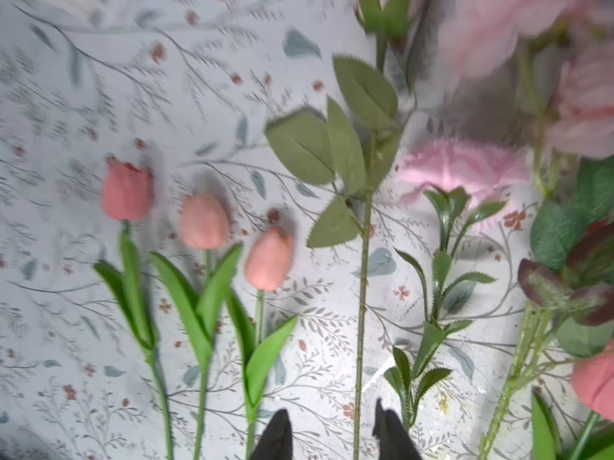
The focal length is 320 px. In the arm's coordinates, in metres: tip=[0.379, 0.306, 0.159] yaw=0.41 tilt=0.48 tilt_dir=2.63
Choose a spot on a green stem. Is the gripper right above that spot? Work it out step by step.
Green stem: at (595, 416)
Where the gripper would land: (402, 300)
Gap right in the picture ≈ 0.120 m
Gap up in the picture ≈ -0.057 m
Picture right, in the arm's axes = (cos(yaw), sin(yaw)) = (cos(0.41), sin(0.41)) = (0.917, 0.399)
Picture up, in the arm's axes = (-sin(yaw), cos(yaw)) = (-0.399, 0.917)
Move = gap right · picture right + gap up · picture up = 0.120 · (0.917, 0.399) + (-0.057) · (-0.399, 0.917) = (0.133, -0.004) m
Goal = tip + move = (0.379, 0.306) + (0.133, -0.004) = (0.512, 0.302) m
Distance to move = √(0.133² + (-0.004)²) = 0.133 m
Lined up (within 0.02 m)? 0.133 ≥ 0.02, so no
